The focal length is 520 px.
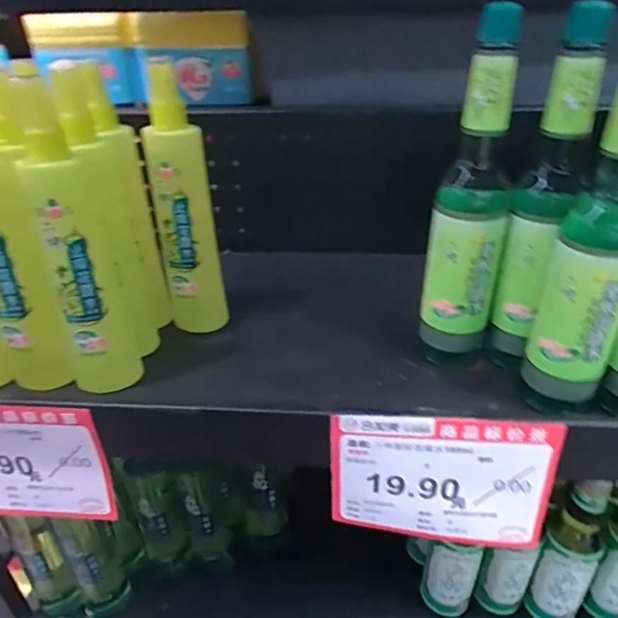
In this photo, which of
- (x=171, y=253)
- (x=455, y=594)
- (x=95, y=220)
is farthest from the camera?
(x=455, y=594)

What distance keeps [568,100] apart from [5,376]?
42.6cm

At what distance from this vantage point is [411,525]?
14.44 inches

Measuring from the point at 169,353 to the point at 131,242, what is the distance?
0.314 feet

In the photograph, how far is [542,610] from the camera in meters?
0.501

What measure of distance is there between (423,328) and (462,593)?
0.892ft

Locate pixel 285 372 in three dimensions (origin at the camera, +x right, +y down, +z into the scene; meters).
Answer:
(-0.018, 0.050, 0.403)

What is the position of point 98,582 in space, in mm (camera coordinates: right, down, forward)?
(-205, 267, 507)

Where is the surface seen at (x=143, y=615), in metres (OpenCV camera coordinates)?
(-0.169, 0.314, 0.532)

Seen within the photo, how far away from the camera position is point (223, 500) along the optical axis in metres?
0.556

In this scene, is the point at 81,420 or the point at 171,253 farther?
the point at 171,253

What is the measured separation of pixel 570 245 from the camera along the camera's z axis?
12.27 inches

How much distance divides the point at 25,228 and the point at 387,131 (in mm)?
345

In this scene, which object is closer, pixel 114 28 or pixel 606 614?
pixel 606 614

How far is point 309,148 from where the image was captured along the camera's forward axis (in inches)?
20.72

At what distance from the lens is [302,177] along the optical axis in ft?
1.782

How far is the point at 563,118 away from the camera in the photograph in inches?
12.37

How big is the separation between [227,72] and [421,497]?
50.9cm

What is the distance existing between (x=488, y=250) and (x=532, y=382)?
10.0 centimetres

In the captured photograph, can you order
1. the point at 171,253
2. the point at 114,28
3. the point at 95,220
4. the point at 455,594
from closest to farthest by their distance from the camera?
the point at 95,220, the point at 171,253, the point at 455,594, the point at 114,28

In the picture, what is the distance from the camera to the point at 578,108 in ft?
1.009

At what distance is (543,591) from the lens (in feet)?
1.584

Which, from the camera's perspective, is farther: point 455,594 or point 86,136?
point 455,594
